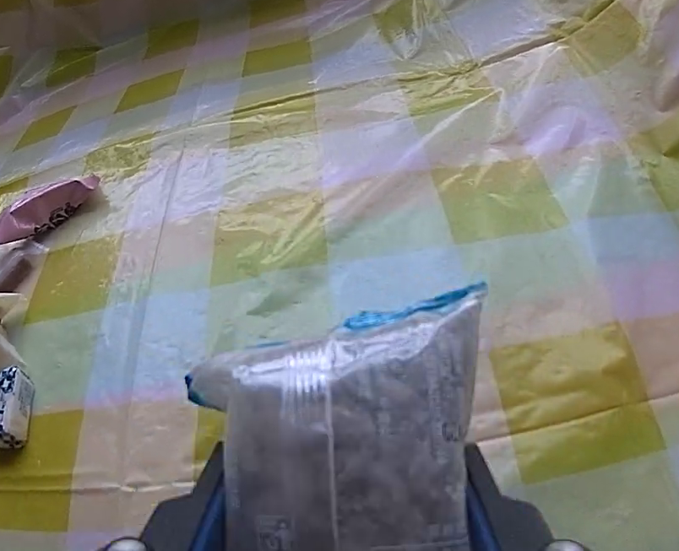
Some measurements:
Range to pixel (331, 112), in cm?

32.0

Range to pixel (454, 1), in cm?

36.3

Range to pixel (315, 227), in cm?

24.9

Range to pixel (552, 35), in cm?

30.7

